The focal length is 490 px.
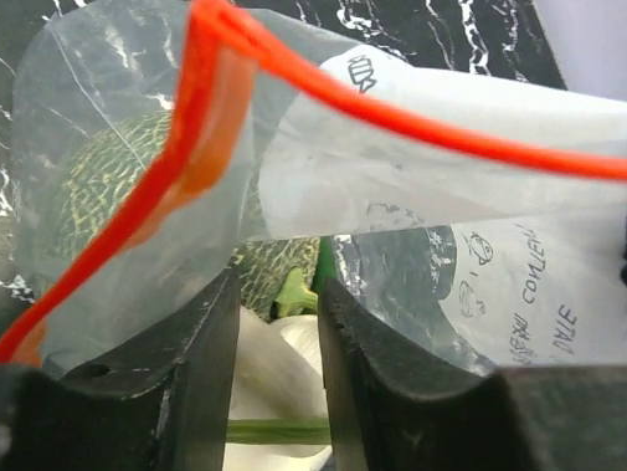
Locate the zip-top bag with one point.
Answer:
(489,257)

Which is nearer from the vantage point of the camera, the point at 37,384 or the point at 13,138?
the point at 37,384

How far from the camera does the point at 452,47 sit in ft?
1.377

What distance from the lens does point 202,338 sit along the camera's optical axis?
0.091 metres

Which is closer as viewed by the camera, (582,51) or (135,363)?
(135,363)

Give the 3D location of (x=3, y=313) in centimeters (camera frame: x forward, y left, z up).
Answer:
(22.4, 14.9, -3.8)

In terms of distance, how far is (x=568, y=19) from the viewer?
0.524 metres

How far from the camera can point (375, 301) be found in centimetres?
34.9

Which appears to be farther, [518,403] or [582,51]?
[582,51]

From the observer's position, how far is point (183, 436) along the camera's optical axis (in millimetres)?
66

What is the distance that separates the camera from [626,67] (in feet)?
1.655

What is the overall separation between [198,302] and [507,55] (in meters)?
0.445

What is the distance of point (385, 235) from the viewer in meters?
0.359

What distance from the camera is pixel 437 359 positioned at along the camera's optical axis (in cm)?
8.4

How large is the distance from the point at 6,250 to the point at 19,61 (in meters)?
0.097

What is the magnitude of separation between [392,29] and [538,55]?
0.192 metres

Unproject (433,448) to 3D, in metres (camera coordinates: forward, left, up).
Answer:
(0.044, -0.011, -0.019)

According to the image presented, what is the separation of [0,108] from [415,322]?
0.978 feet
